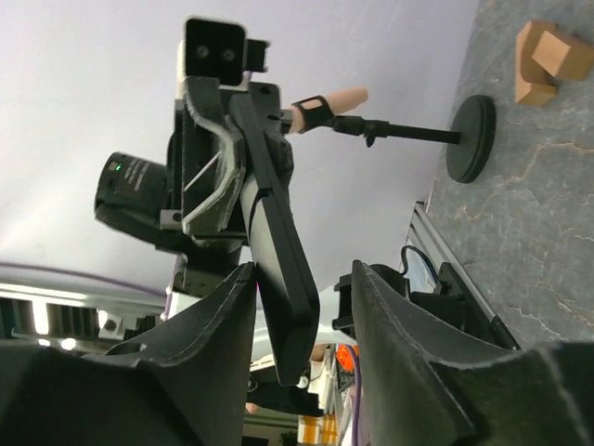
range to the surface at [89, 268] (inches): 32.8
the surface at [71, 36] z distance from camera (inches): 26.1
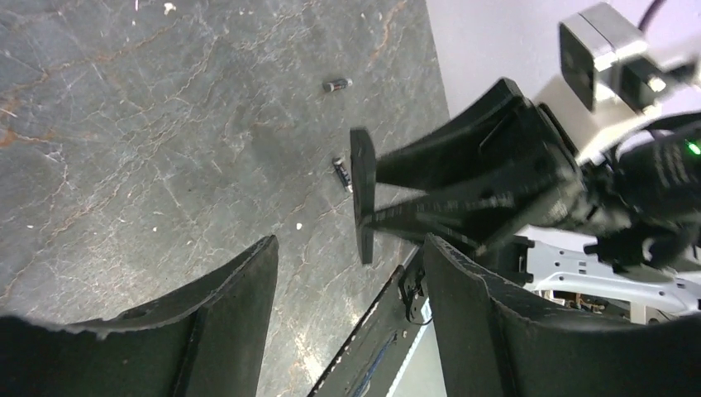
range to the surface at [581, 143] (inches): 8.0
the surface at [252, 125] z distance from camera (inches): 12.0
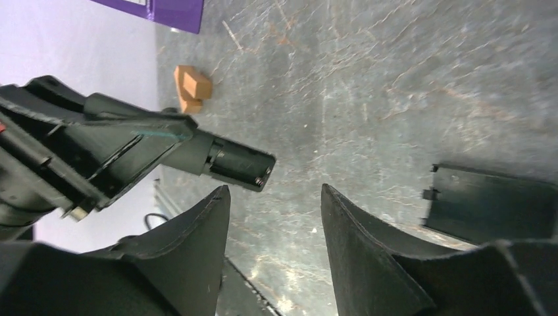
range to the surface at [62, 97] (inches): 8.3
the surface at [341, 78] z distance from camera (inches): 8.7
